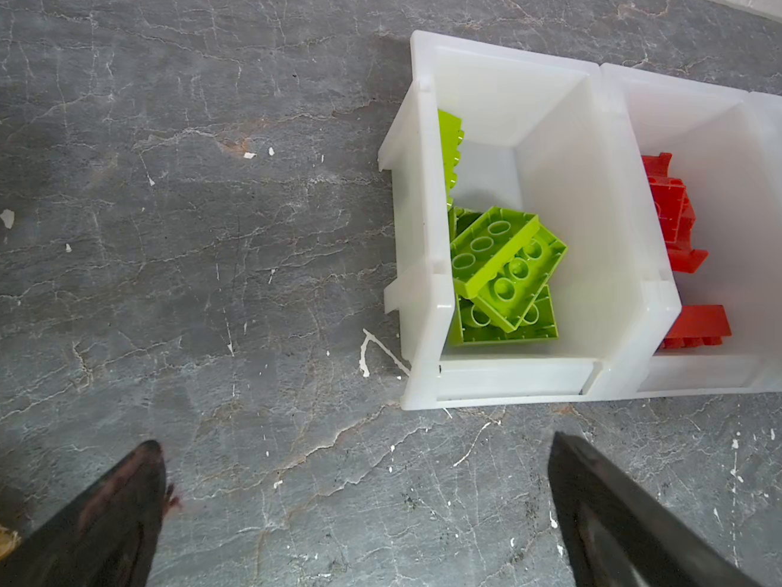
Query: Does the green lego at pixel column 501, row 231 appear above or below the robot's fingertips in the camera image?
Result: above
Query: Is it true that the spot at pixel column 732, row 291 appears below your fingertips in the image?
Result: no
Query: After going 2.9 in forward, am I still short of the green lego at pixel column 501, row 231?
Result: yes
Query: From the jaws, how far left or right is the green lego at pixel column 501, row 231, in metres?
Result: right: 0.082 m
